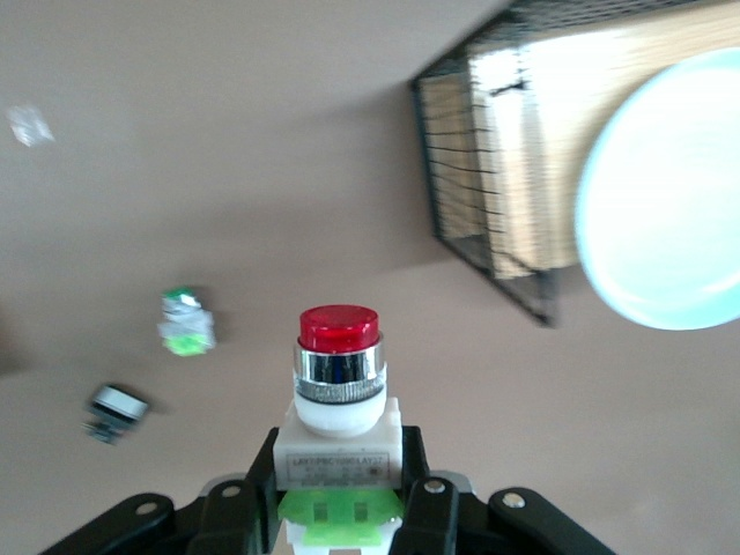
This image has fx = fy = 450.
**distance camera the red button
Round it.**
Close to 13 cm.

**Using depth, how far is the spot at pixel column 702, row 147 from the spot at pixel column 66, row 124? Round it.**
Roughly 51 cm.

